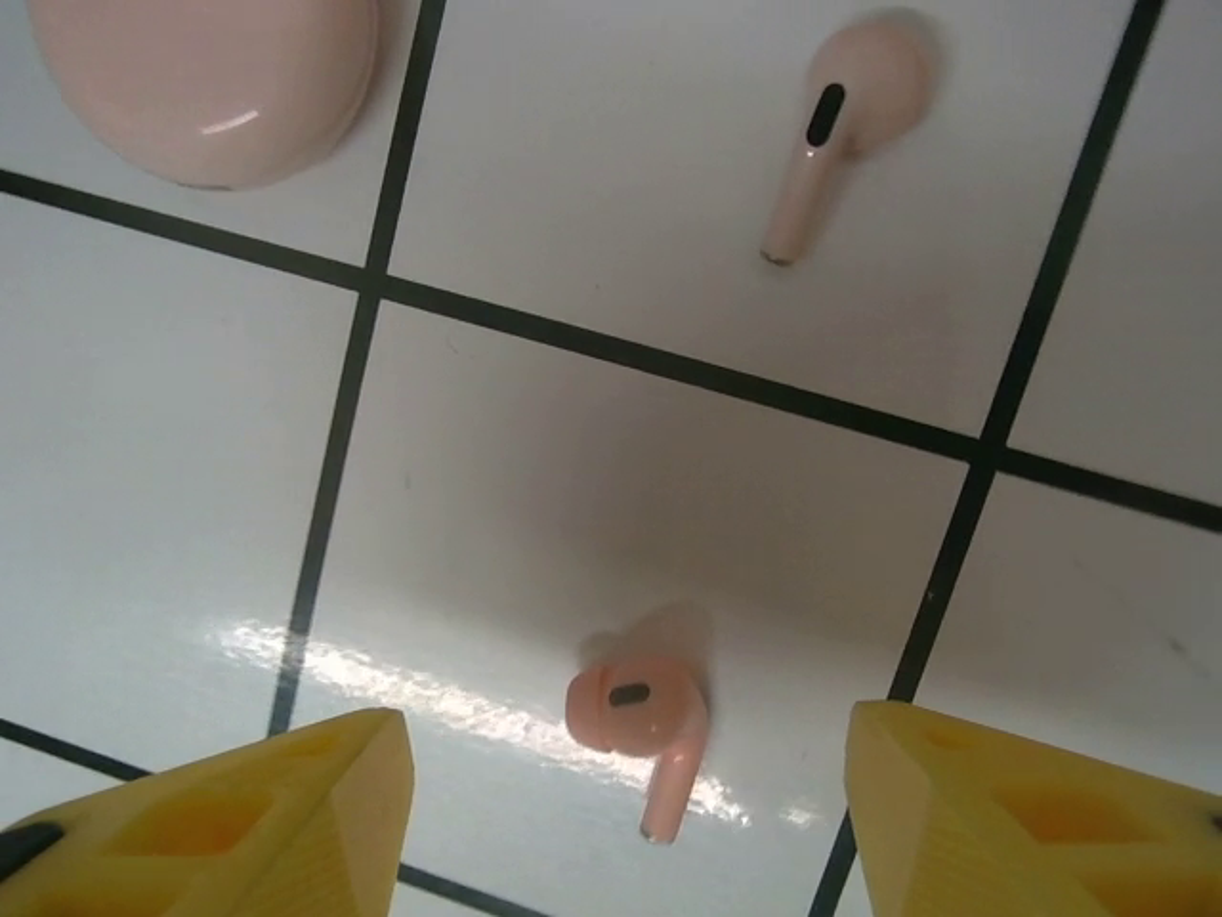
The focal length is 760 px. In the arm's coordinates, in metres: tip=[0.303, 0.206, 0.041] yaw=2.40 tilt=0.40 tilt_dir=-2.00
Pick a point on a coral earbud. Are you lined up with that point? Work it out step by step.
Coral earbud: pixel (640, 715)
Spot straight below the gripper: (643, 686)
Gap right in the image ≈ 0.000 m
Gap up in the image ≈ -0.004 m
Image right, in the arm's axes = (cos(yaw), sin(yaw)) = (cos(2.40), sin(2.40)) = (-0.737, 0.675)
Image up, in the arm's axes = (-sin(yaw), cos(yaw)) = (-0.675, -0.737)
Move = gap right × image right + gap up × image up = 0.000 × (-0.737, 0.675) + (-0.004) × (-0.675, -0.737) = (0.003, 0.003) m
Goal = tip + move = (0.303, 0.206) + (0.003, 0.003) = (0.306, 0.209) m
Distance to move = √(0.003² + 0.003²) = 0.004 m
Lined up (within 0.02 m)? 0.004 < 0.02, so yes
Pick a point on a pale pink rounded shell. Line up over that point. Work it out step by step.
Pale pink rounded shell: pixel (210, 77)
Spot straight below the gripper: (643, 686)
Gap right in the image ≈ -0.057 m
Gap up in the image ≈ 0.087 m
Image right, in the arm's axes = (cos(yaw), sin(yaw)) = (cos(2.40), sin(2.40)) = (-0.737, 0.675)
Image up, in the arm's axes = (-sin(yaw), cos(yaw)) = (-0.675, -0.737)
Move = gap right × image right + gap up × image up = -0.057 × (-0.737, 0.675) + 0.087 × (-0.675, -0.737) = (-0.017, -0.103) m
Goal = tip + move = (0.303, 0.206) + (-0.017, -0.103) = (0.286, 0.103) m
Distance to move = √((-0.017)² + (-0.103)²) = 0.104 m
Lined up before the move (within 0.02 m)? 0.104 ≥ 0.02, so no
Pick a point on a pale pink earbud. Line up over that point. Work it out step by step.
Pale pink earbud: pixel (841, 115)
Spot straight below the gripper: (643, 686)
Gap right in the image ≈ 0.028 m
Gap up in the image ≈ 0.079 m
Image right, in the arm's axes = (cos(yaw), sin(yaw)) = (cos(2.40), sin(2.40)) = (-0.737, 0.675)
Image up, in the arm's axes = (-sin(yaw), cos(yaw)) = (-0.675, -0.737)
Move = gap right × image right + gap up × image up = 0.028 × (-0.737, 0.675) + 0.079 × (-0.675, -0.737) = (-0.074, -0.039) m
Goal = tip + move = (0.303, 0.206) + (-0.074, -0.039) = (0.229, 0.167) m
Distance to move = √((-0.074)² + (-0.039)²) = 0.084 m
Lined up before the move (within 0.02 m)? 0.084 ≥ 0.02, so no
